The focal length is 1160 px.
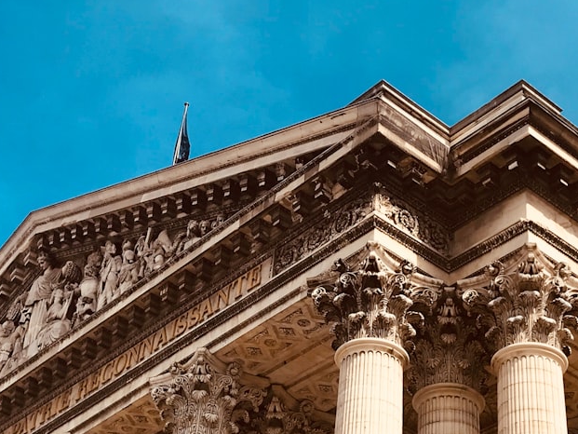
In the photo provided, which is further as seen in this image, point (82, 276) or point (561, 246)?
point (82, 276)

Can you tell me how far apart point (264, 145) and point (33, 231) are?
8.81 meters

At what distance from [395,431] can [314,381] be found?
420cm

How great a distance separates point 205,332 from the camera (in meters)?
20.5

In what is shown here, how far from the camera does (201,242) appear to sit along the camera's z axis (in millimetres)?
21291

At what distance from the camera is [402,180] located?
728 inches

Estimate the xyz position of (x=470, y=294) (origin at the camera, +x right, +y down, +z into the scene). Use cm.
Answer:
(277, 119, 1757)

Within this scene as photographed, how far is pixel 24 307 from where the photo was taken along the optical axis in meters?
27.9

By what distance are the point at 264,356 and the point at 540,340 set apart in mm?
5242

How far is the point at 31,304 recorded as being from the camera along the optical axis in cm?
2771

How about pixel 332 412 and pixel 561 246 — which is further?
pixel 332 412

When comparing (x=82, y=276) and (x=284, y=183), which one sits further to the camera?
(x=82, y=276)

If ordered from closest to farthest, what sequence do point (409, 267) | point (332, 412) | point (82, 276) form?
point (409, 267), point (332, 412), point (82, 276)

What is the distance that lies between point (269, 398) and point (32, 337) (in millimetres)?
8141

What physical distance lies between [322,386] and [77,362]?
5949 millimetres

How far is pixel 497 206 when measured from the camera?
18.3m

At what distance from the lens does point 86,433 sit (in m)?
22.6

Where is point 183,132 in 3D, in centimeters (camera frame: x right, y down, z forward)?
(-335, -268, 3721)

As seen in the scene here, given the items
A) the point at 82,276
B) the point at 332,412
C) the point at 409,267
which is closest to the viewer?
the point at 409,267

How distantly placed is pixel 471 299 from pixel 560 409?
2.18m

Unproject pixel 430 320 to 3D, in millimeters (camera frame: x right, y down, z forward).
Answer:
(2213, 1624, 18008)

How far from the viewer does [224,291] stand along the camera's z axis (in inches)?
819

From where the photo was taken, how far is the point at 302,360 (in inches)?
787
